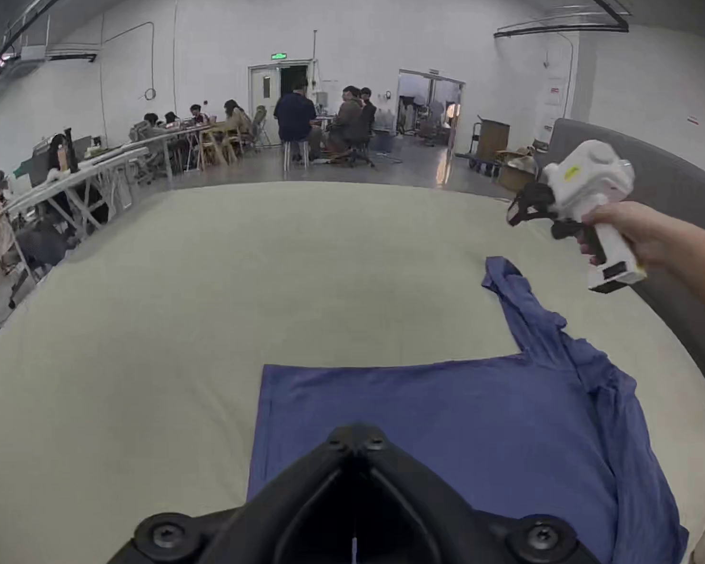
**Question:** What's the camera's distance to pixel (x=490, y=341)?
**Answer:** 1.3 feet

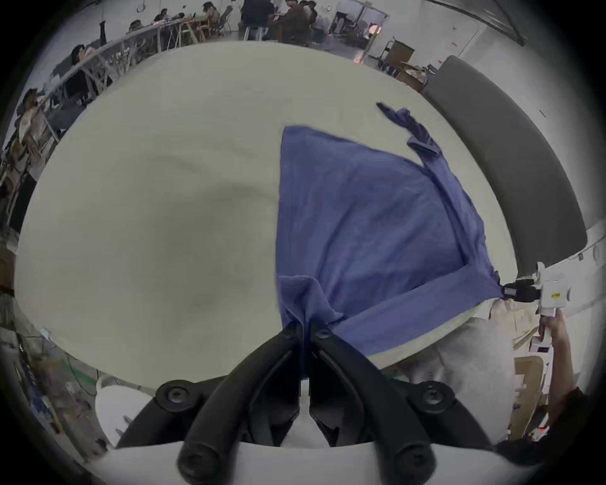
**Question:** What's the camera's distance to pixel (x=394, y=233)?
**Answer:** 0.9 feet

